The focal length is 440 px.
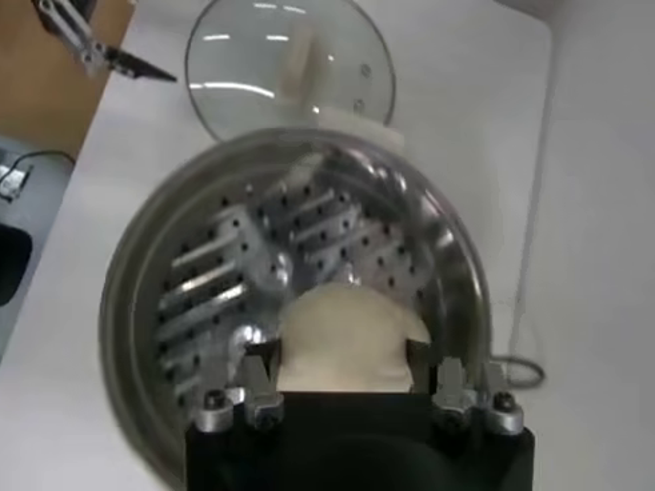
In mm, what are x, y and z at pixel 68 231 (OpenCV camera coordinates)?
(-305, -16, 508)

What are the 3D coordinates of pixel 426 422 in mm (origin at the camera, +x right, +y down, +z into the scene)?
(33, 60, 148)

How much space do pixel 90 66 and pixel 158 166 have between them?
0.191m

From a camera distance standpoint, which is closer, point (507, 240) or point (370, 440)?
point (370, 440)

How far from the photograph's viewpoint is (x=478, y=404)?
0.518 feet

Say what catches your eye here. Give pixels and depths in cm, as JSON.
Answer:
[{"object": "tray", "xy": [226, 287], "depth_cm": 39.0}, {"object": "held baozi", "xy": [352, 340], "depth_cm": 22.5}]

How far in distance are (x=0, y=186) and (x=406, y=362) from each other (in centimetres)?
115.8

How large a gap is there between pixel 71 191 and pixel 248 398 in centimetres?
47.7

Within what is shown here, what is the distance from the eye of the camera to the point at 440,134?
2.030 ft

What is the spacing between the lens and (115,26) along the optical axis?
125.3 cm

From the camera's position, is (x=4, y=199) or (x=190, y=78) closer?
(x=190, y=78)

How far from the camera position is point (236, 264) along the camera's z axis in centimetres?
39.5

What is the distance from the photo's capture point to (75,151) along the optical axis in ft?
4.029

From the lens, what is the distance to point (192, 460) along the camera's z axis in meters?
0.131

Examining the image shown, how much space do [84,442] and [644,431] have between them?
21.72 inches

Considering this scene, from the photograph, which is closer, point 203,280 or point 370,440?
point 370,440

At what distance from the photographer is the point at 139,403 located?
1.087 feet

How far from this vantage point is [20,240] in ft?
3.112
